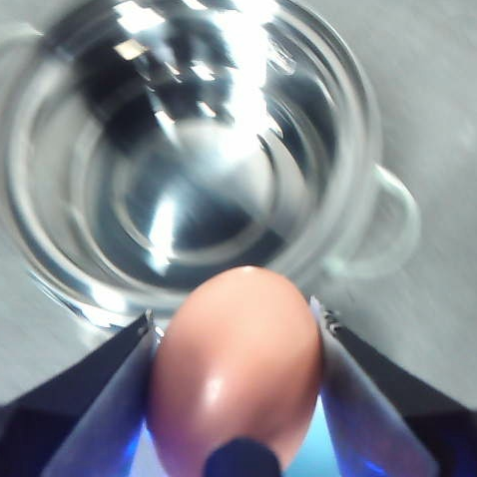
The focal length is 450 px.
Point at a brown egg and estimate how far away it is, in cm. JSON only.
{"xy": [238, 367], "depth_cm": 10.2}
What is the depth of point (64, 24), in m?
0.286
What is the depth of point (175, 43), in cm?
32.4
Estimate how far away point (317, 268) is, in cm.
25.9
